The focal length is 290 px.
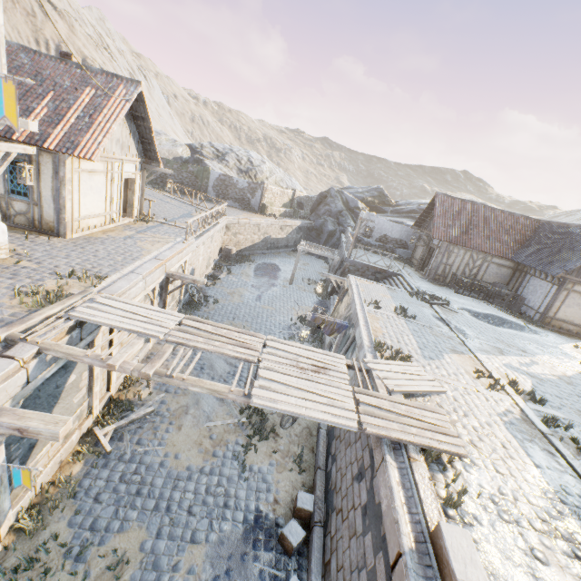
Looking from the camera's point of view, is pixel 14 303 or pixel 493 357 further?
pixel 493 357

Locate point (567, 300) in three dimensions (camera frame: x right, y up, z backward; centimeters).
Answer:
(1557, -54, -1631)

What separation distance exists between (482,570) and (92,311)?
7819mm

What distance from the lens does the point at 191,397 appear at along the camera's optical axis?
959cm

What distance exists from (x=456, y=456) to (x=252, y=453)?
5300 millimetres

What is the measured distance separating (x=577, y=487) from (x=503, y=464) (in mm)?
1448

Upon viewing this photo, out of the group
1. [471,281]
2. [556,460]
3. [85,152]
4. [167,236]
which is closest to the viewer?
[556,460]

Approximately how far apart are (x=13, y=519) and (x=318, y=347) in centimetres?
1150

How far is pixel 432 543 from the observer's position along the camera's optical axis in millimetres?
3844

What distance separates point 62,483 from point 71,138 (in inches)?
402

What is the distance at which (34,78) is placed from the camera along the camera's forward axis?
10.5m

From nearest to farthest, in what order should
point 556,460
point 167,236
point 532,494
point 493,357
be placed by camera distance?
point 532,494
point 556,460
point 493,357
point 167,236

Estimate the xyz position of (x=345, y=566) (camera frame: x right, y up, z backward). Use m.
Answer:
(0.97, -4.90, -5.15)

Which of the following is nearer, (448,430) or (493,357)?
(448,430)

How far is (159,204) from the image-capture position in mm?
21438

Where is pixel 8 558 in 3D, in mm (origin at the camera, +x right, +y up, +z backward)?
(-4969, -4729, -5121)

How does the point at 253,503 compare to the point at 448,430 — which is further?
the point at 253,503

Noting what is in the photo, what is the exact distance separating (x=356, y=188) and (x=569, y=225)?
93.8 feet

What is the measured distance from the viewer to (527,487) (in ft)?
17.5

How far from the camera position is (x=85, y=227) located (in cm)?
1160

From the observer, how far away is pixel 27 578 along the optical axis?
4855 millimetres

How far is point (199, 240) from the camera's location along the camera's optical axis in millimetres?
15227

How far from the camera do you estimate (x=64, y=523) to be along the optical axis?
18.9 feet
